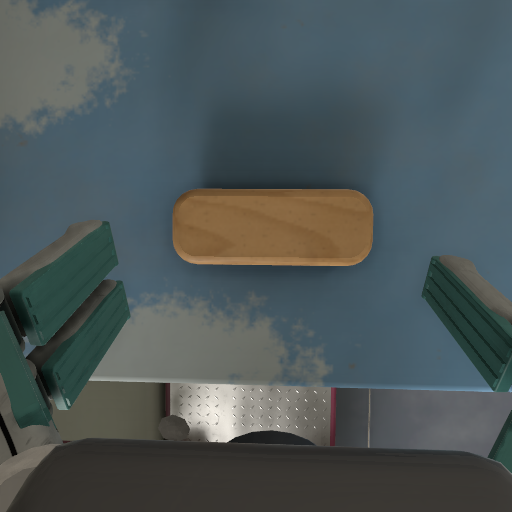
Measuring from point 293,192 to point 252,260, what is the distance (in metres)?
0.037

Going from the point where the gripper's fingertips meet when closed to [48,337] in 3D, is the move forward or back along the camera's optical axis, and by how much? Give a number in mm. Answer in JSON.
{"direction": "back", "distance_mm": 40}

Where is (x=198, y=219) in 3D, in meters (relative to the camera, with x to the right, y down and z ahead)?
(-0.027, -0.017, 0.156)

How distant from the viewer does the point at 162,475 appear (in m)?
0.020

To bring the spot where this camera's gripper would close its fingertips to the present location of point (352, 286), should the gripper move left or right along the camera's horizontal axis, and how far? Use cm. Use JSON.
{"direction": "right", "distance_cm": 4.9}

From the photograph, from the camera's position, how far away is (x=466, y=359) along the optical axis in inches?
7.38

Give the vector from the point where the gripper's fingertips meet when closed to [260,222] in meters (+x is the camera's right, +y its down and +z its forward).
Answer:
(-0.004, -0.023, 0.022)

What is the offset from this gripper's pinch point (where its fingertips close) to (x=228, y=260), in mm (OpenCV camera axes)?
(-19, -5, 24)

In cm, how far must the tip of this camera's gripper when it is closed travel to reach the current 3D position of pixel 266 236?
2.8

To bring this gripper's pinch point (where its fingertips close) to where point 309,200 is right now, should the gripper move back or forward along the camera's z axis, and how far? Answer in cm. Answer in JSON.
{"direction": "forward", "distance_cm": 2.1}

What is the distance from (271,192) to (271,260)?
0.031 m

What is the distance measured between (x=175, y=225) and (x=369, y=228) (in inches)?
3.54

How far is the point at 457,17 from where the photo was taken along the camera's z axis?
0.586 ft

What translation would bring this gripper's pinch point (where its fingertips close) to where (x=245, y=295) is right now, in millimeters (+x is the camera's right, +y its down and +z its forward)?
(-12, 16, 59)

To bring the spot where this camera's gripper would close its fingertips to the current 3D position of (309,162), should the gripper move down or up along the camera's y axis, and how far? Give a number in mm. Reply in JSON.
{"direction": "up", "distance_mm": 59}

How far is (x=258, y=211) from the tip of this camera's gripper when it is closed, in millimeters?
36

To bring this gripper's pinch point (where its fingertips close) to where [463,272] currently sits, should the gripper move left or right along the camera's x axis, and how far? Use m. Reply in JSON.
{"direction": "right", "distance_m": 0.064}

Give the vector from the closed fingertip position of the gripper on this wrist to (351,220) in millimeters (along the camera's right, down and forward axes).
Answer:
(38, -23, 21)

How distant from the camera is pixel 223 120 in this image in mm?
187

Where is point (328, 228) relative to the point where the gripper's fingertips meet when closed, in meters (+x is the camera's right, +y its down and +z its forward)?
(0.028, -0.020, 0.021)
